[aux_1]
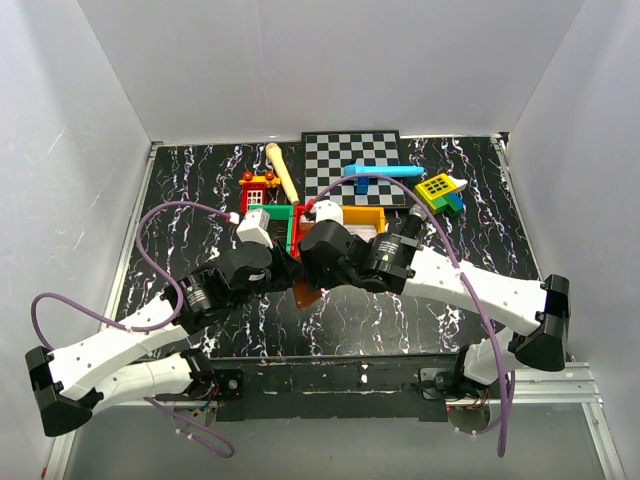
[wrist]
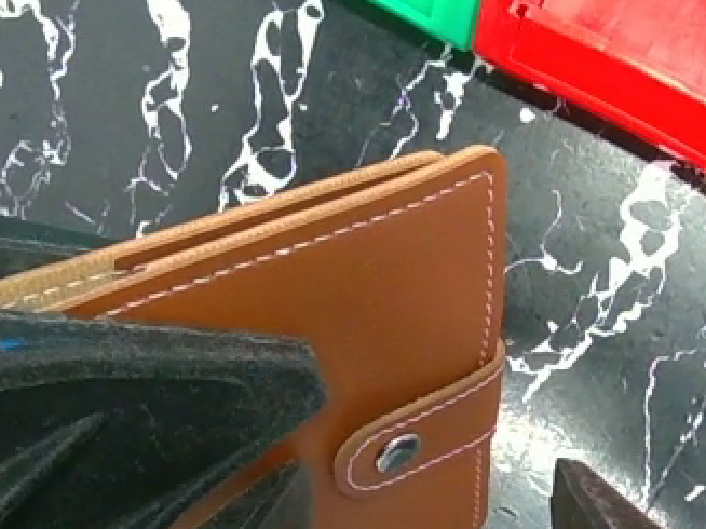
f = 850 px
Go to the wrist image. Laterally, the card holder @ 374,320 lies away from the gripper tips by 0.009 metres left.
